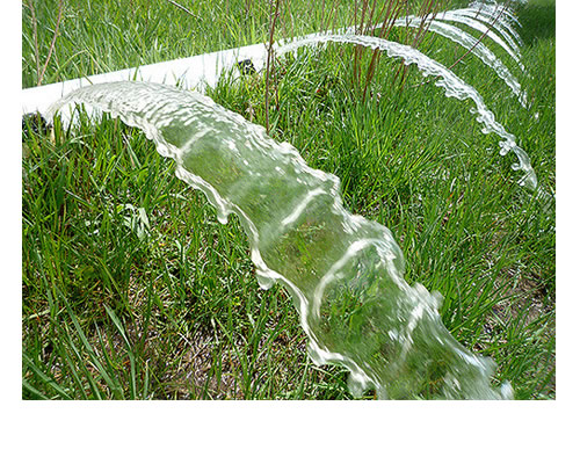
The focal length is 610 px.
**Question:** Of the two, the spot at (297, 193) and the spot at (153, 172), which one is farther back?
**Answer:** The spot at (153, 172).

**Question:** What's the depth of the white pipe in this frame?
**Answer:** Approx. 2.08 metres.

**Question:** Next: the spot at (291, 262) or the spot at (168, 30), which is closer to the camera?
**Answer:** The spot at (291, 262).

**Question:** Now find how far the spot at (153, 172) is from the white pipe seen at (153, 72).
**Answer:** Approx. 0.43 metres.

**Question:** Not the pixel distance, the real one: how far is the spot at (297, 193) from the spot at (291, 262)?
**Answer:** Approx. 0.17 metres.

